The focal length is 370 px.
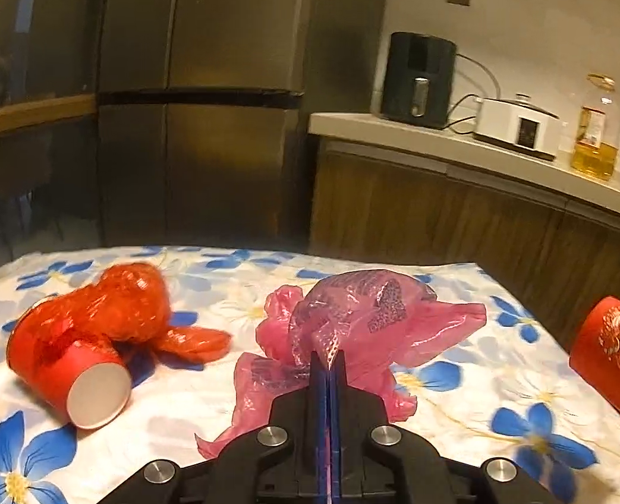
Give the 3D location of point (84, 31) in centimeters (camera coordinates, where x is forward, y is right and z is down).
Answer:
(90.6, -77.0, -76.0)

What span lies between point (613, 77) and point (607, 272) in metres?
0.831

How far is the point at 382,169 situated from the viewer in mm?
853

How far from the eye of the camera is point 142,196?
1.012 metres

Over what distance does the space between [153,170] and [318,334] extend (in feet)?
3.220

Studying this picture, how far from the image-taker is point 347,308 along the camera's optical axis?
133 mm

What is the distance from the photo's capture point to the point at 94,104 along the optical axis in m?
1.019

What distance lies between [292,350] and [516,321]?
0.379 m

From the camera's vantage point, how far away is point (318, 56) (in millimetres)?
811

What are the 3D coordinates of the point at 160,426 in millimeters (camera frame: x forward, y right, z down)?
(205, -99, 111)

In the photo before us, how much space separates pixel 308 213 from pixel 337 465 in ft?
3.022

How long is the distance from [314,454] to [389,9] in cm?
148.8

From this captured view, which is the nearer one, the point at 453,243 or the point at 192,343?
the point at 192,343

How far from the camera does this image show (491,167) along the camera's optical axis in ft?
2.407

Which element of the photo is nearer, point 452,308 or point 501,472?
point 501,472

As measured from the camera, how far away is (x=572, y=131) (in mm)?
1038

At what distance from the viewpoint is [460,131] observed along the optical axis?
1.130 meters

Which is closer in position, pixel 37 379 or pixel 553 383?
pixel 37 379

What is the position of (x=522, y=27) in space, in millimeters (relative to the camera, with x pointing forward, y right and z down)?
(987, 755, -839)

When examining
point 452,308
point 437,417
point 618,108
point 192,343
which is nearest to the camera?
point 452,308

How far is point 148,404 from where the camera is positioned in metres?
0.219

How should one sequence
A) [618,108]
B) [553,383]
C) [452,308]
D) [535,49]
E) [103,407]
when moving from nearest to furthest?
[452,308] → [103,407] → [553,383] → [618,108] → [535,49]

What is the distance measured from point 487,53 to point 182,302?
1312mm
